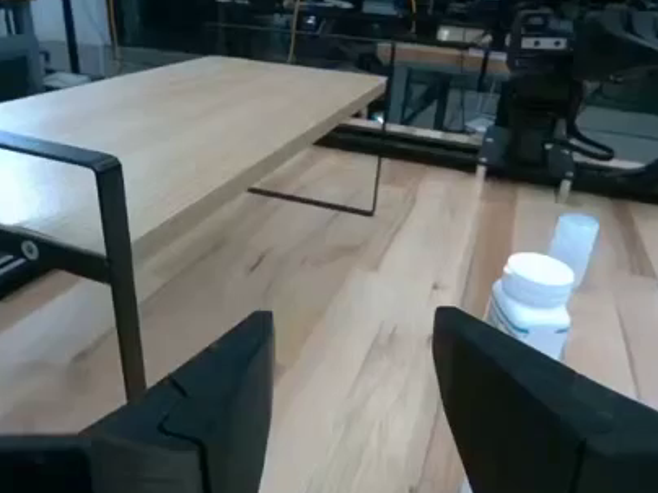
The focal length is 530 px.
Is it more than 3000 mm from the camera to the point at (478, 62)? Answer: Nope.
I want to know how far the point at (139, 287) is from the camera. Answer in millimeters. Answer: That's 423 mm.
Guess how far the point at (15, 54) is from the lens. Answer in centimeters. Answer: Roughly 317.2 cm from the viewpoint.
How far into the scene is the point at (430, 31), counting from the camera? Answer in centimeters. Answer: 215.7 cm, roughly.
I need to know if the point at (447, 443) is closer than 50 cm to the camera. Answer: Yep.
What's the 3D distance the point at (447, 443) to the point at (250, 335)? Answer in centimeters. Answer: My estimate is 25.2 cm.
